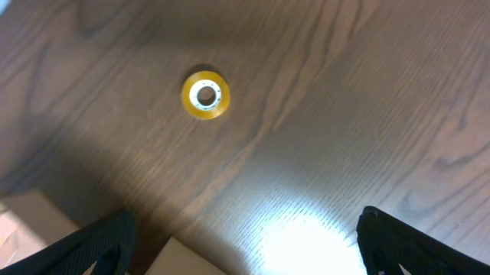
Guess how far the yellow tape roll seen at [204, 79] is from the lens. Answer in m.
0.288m.
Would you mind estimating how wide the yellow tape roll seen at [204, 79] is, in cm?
5.6cm.
